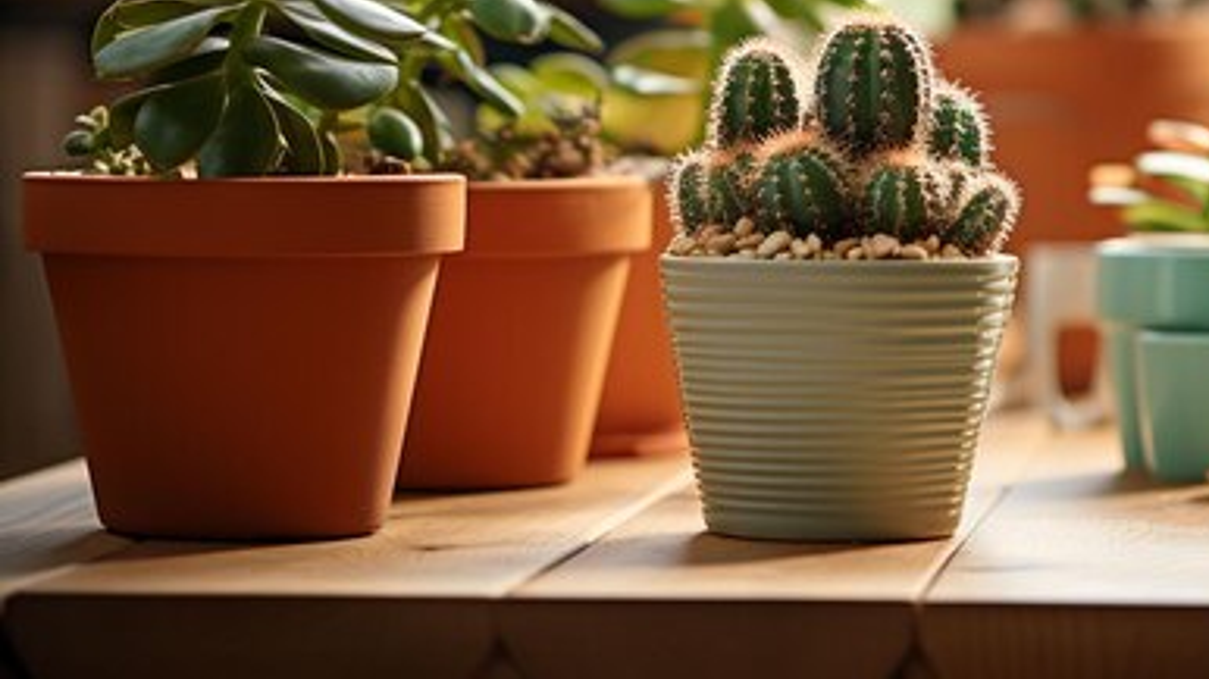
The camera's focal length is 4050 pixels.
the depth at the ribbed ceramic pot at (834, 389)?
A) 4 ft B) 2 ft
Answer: A
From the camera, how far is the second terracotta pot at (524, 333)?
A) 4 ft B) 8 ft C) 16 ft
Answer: A
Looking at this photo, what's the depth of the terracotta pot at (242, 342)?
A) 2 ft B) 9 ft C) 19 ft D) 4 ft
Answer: D
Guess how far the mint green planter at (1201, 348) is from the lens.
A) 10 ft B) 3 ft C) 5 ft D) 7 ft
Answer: C
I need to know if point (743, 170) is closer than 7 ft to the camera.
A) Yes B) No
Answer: A
